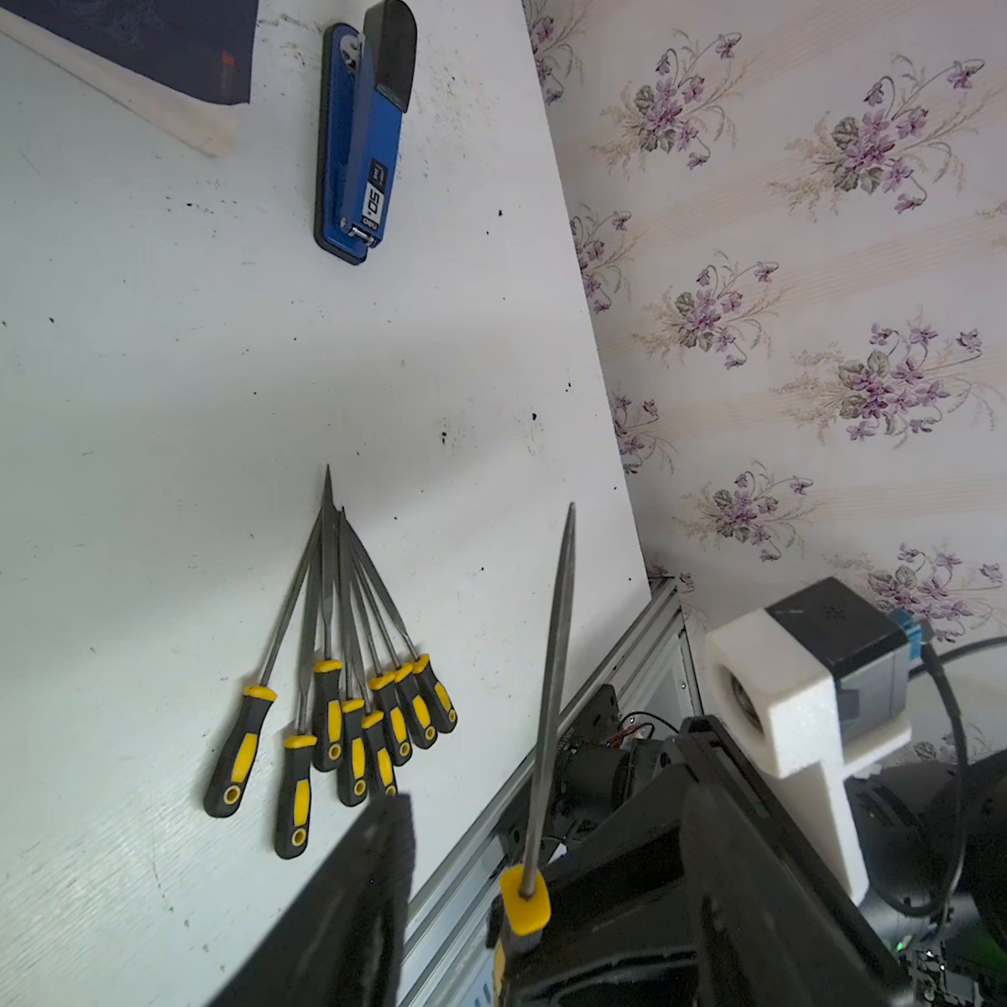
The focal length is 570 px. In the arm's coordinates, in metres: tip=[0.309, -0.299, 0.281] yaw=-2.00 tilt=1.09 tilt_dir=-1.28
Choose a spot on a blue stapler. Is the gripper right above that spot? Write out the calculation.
Blue stapler: pixel (365, 57)
Going straight down, the gripper lands at: (49, 680)
Offset right in the picture ≈ 0.113 m
Offset up in the picture ≈ 0.359 m
Picture right, in the arm's axes = (cos(yaw), sin(yaw)) = (cos(-2.00), sin(-2.00)) = (-0.416, -0.909)
Picture up, in the arm's axes = (-sin(yaw), cos(yaw)) = (0.909, -0.416)
Move = offset right · picture right + offset up · picture up = 0.113 · (-0.416, -0.909) + 0.359 · (0.909, -0.416) = (0.279, -0.252) m
Goal = tip + move = (0.309, -0.299) + (0.279, -0.252) = (0.588, -0.551) m
Distance to move = √(0.279² + (-0.252)²) = 0.376 m
Lined up (within 0.02 m)? 0.376 ≥ 0.02, so no
